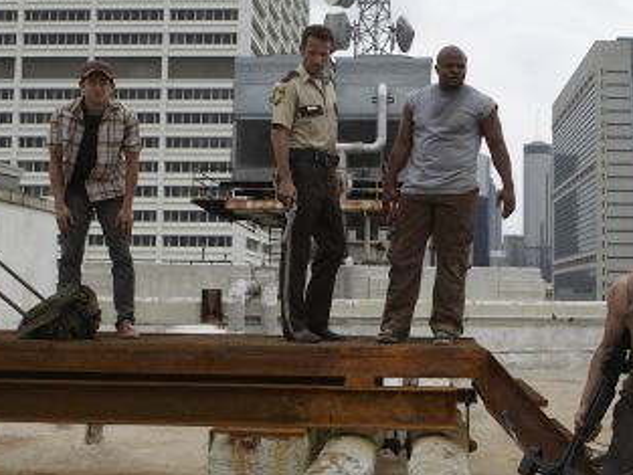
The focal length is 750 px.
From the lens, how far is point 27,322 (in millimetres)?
4999

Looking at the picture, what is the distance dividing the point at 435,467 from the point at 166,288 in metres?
18.1

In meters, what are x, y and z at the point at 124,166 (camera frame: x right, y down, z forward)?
(-1.33, -0.50, 5.56)

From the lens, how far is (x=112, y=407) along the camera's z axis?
15.6 ft

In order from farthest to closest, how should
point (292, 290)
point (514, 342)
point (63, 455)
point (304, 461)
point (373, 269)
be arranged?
point (373, 269) > point (514, 342) > point (63, 455) > point (292, 290) > point (304, 461)

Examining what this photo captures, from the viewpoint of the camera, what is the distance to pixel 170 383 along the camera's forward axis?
15.4 feet

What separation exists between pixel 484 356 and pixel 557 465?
114 cm

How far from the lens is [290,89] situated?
486 cm

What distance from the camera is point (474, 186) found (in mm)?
4814

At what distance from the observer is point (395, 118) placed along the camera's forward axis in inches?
1534

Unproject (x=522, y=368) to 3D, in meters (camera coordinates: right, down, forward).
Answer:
(4.25, 2.71, 15.05)

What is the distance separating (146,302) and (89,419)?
13.1 m

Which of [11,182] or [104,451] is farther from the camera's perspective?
[11,182]

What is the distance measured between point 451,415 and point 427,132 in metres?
1.73

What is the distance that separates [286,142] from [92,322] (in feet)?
5.66

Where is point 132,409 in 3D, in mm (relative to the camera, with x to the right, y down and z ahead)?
(-1090, 1039, 4736)

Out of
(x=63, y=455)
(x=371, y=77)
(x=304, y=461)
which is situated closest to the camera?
(x=304, y=461)

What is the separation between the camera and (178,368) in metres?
4.60

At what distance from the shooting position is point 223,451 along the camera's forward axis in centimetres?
442

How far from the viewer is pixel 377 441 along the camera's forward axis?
4.68 metres

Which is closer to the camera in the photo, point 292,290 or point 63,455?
point 292,290

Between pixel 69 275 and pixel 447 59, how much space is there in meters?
3.07

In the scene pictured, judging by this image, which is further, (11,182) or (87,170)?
(11,182)
